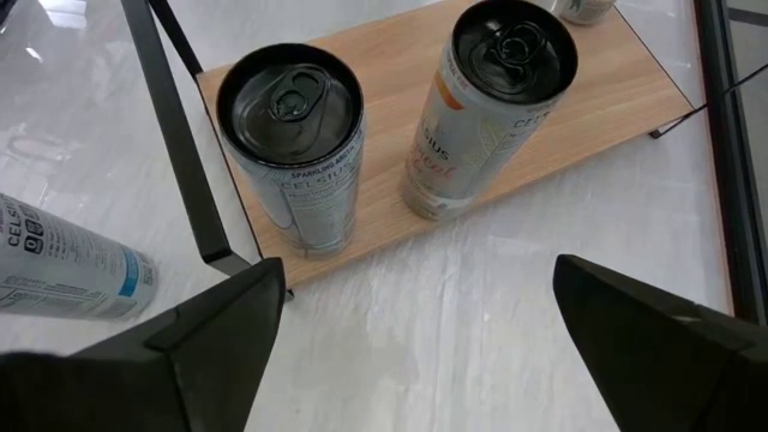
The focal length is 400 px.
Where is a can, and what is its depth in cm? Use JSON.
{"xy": [505, 73], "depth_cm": 16.2}
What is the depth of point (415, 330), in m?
0.315
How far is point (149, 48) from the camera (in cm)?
17.7
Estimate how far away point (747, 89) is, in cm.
41.0
